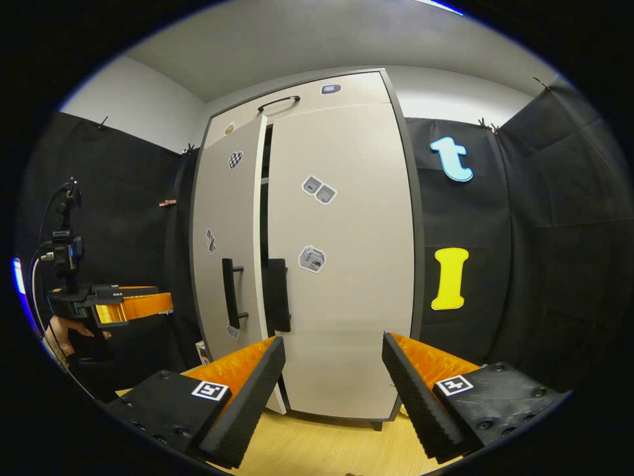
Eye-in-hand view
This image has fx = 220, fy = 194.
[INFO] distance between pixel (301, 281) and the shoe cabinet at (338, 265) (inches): 2.8
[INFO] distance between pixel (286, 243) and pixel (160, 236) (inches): 36.8
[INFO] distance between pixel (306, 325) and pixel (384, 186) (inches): 11.8
